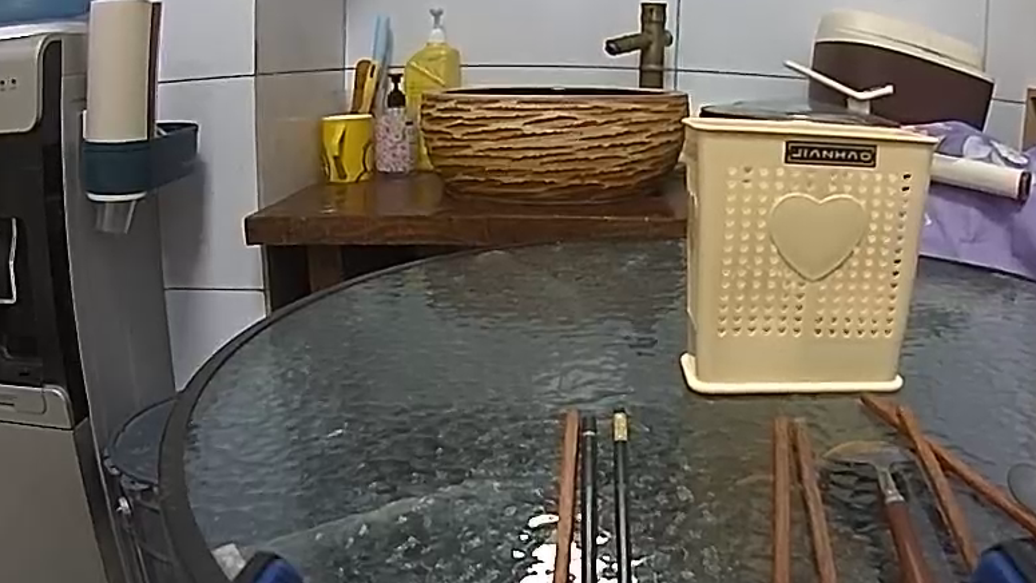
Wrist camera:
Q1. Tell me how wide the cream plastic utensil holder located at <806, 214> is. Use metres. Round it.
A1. 0.14 metres.

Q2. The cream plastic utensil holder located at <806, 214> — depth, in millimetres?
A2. 455 millimetres.

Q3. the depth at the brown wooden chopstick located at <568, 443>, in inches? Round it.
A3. 16 inches.

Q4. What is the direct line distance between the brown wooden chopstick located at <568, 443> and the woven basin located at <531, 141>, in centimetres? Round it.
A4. 68 centimetres.

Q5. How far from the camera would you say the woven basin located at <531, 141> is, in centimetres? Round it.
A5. 101 centimetres.

